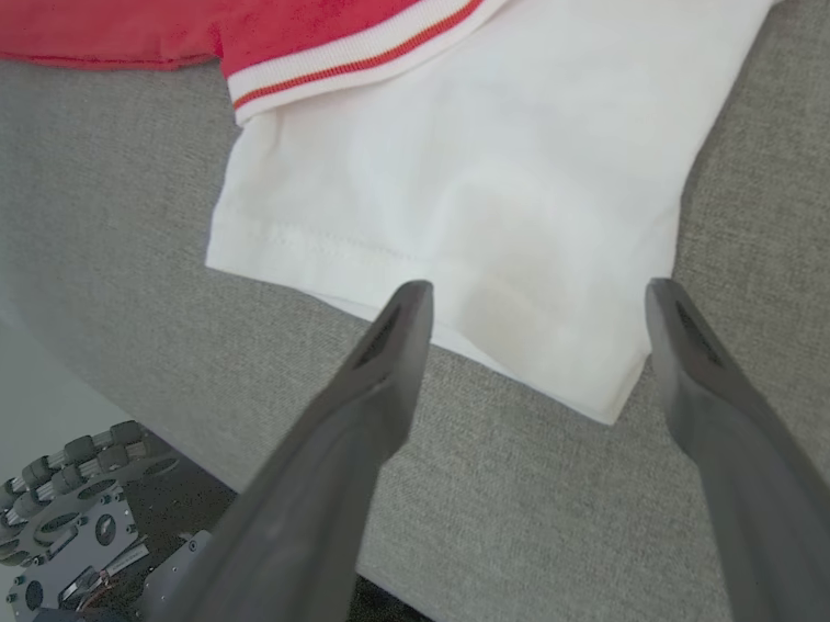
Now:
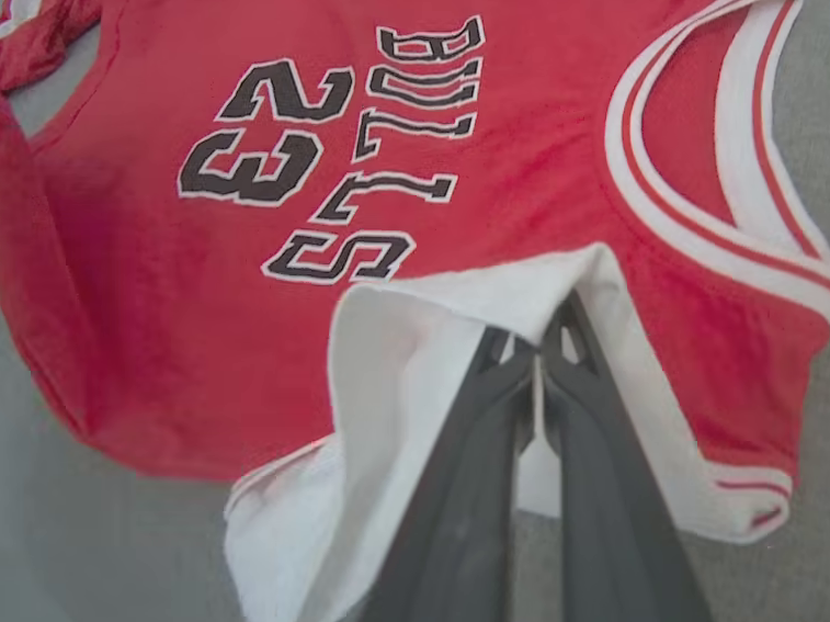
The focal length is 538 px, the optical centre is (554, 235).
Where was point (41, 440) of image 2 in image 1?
[0, 209]
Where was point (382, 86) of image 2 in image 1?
out of view
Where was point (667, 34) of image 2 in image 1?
out of view
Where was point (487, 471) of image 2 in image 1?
on the gripper
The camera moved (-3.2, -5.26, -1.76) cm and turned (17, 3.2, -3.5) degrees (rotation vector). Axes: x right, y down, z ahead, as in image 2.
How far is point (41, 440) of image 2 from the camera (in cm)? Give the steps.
Match in image 1: (0, 209)
Lens distortion: too large to triangulate
Depth ≈ 22.9 cm
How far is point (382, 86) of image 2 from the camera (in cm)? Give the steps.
Match in image 1: out of view, so can't triangulate
Depth ≈ 26.0 cm
